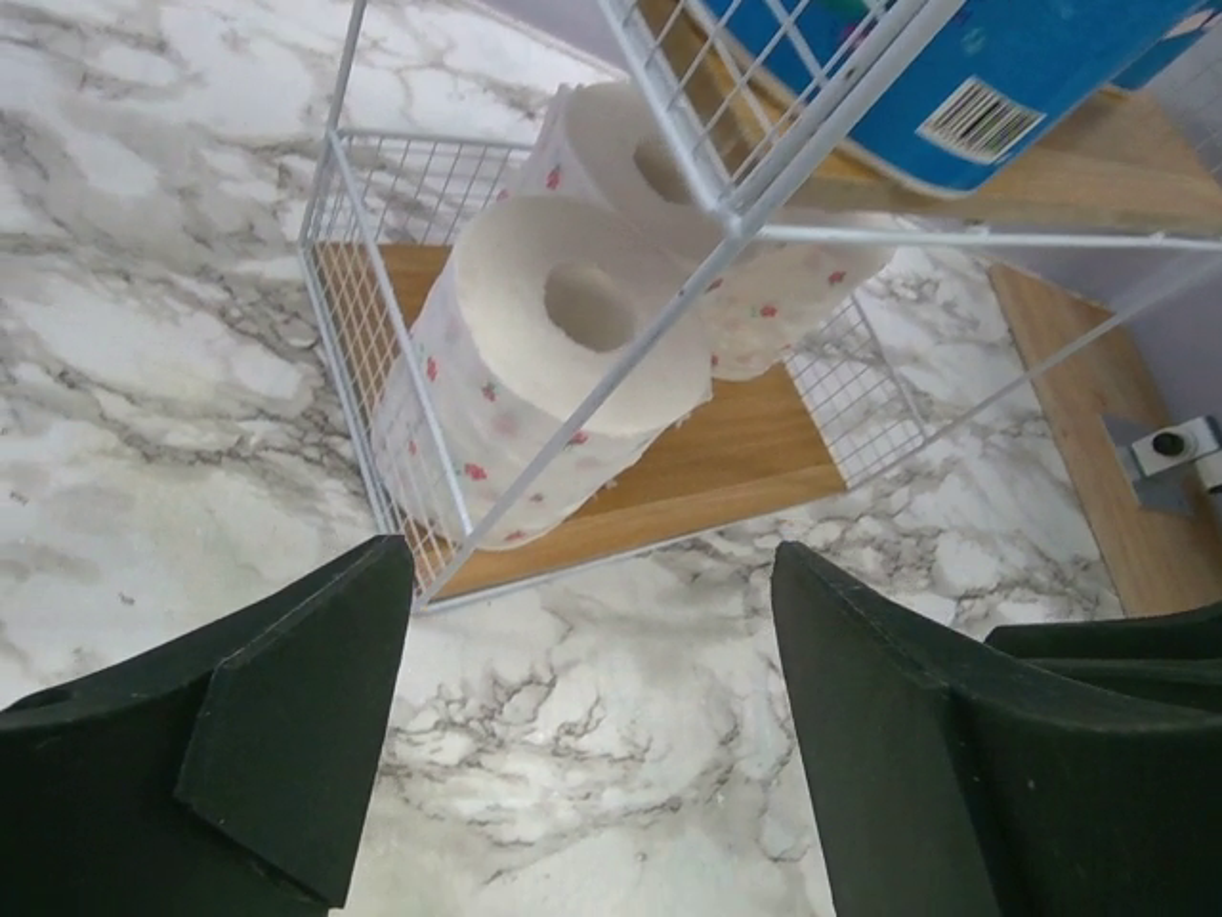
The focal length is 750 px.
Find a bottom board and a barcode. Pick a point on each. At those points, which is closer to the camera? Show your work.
Bottom board: at (749, 457), depth: about 45.4 cm
Barcode: at (978, 123), depth: about 15.0 cm
Compare the depths: 15.0 < 45.4
Closer to the camera: barcode
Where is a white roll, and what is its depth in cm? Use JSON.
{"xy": [548, 285], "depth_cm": 28.1}
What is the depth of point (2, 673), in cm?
25.0
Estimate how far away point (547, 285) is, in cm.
28.1
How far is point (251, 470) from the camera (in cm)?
32.0
